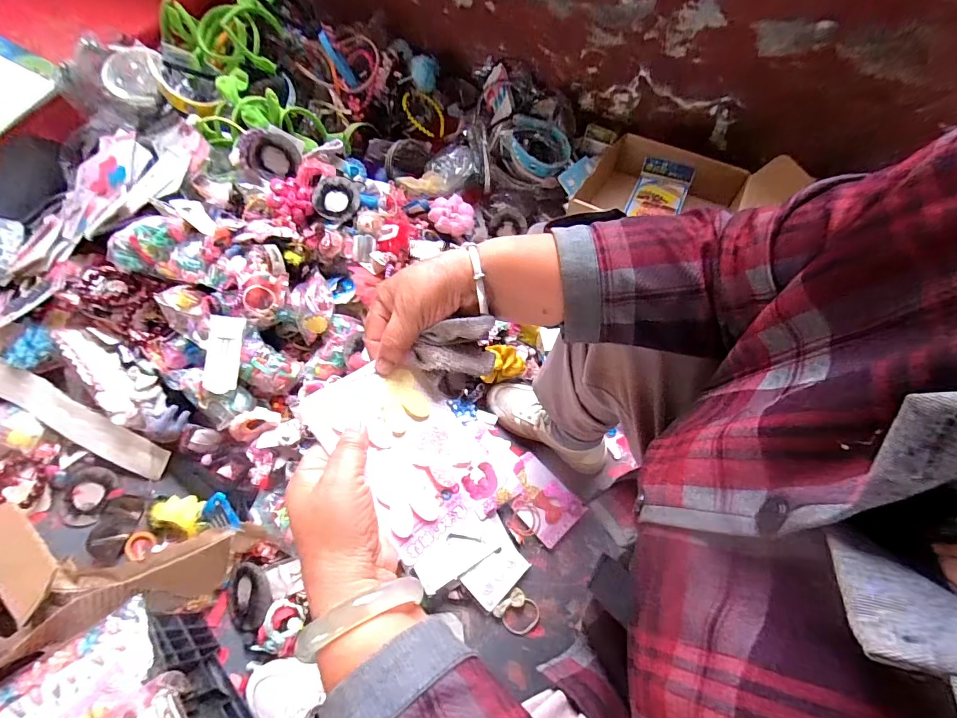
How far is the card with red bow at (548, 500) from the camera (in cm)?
74.5
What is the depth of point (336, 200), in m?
0.87
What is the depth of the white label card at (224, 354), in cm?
73.5
